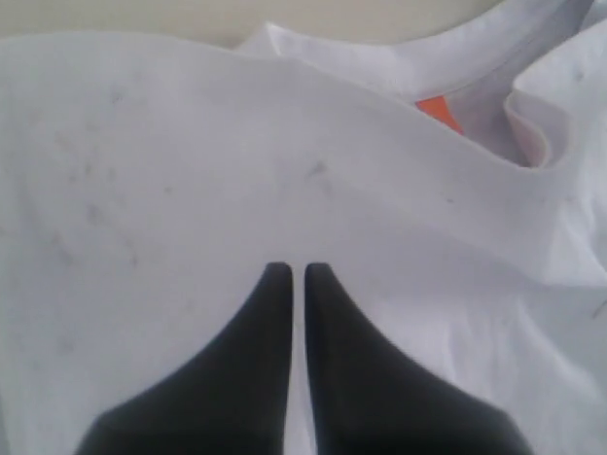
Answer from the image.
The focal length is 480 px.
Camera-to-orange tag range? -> The depth is 21.3 cm.
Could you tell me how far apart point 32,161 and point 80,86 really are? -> 3.0 cm or so.
